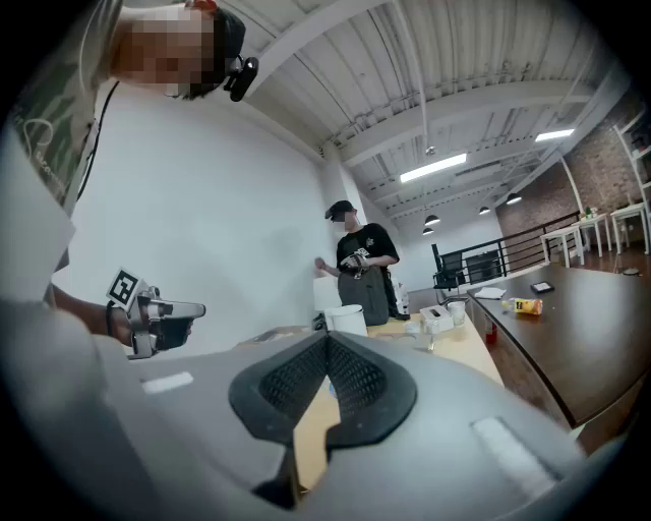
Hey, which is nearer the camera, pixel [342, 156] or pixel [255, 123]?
Pixel [255, 123].
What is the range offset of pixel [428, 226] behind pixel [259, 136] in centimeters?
356 cm.
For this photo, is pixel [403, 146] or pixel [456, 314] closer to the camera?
Pixel [456, 314].
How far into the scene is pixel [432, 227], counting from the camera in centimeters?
459 cm.
